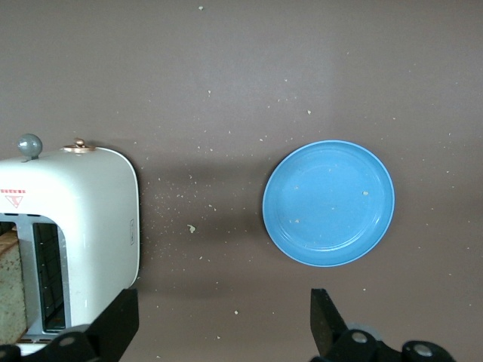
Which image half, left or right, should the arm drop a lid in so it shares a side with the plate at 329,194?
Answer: Right.
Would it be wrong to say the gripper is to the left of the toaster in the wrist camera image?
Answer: Yes.
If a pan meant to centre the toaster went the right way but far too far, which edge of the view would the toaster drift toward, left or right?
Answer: Right.
